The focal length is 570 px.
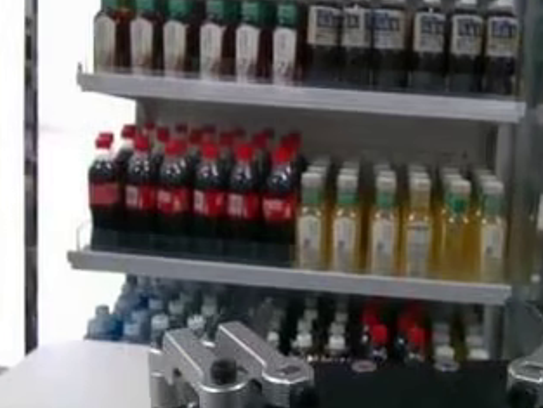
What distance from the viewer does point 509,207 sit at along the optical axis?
1.102 metres

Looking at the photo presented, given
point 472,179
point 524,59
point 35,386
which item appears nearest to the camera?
point 35,386

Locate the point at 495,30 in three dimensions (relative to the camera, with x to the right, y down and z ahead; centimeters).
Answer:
(44.2, -34.2, 105.5)

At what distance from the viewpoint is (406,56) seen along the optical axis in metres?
1.122

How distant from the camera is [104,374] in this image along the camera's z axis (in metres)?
0.608

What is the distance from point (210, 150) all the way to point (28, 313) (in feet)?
1.524

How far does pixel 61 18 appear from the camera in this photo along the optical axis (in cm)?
179.4

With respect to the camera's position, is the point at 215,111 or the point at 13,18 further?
the point at 13,18

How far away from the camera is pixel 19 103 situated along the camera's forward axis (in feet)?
6.332

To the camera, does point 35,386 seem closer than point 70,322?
Yes

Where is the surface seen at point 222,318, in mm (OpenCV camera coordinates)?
(-98, 247, 1290)

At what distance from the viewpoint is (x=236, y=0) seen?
1141mm

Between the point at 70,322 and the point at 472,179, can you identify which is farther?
the point at 70,322

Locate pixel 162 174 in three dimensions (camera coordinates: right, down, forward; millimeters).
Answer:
(-212, -61, 1188)

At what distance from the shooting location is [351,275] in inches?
45.12

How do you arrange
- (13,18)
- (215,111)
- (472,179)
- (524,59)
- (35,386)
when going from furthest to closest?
(13,18), (215,111), (472,179), (524,59), (35,386)

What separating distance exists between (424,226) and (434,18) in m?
0.412

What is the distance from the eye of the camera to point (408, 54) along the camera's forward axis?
1.121m

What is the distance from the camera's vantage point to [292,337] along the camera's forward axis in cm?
126.8

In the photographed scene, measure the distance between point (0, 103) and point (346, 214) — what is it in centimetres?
133.1

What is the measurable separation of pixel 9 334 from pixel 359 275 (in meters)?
1.479

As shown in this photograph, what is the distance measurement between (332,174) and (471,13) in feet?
1.463

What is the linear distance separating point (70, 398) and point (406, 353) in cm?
76.2
